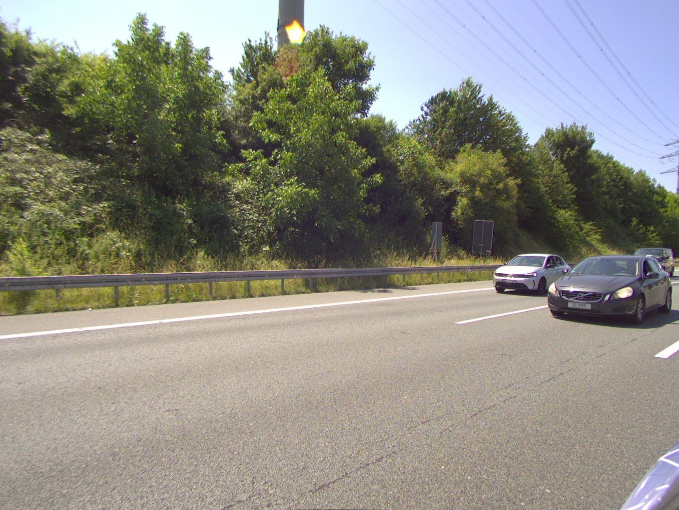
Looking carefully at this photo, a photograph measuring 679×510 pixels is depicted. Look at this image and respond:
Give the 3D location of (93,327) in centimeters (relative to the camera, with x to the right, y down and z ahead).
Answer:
(-461, 130, 785)

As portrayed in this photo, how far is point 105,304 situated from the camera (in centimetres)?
1077

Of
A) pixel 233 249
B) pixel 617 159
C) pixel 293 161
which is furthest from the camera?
pixel 617 159

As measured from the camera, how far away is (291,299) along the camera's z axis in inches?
496

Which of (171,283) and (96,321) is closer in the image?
(96,321)

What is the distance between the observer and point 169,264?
1437 cm

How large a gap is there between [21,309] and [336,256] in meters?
13.6

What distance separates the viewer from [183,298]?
40.4 feet

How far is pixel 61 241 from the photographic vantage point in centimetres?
1292

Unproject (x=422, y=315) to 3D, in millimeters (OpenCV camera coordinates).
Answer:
(1888, 1347, 9701)

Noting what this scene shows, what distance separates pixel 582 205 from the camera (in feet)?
184

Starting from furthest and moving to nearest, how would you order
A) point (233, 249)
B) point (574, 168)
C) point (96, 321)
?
1. point (574, 168)
2. point (233, 249)
3. point (96, 321)

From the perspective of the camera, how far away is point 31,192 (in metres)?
14.3

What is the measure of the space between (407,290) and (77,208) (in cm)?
1192

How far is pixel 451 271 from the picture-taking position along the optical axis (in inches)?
871

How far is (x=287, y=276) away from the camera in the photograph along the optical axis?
48.8 feet

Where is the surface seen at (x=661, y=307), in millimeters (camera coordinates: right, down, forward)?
(8484, 1334, 11197)

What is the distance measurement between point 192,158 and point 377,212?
1116 centimetres

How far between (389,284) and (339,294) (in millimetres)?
4378

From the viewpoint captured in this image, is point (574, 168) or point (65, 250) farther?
point (574, 168)

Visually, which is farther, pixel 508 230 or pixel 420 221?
pixel 508 230

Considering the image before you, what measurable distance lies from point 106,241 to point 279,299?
636cm

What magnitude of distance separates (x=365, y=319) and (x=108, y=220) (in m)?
10.9
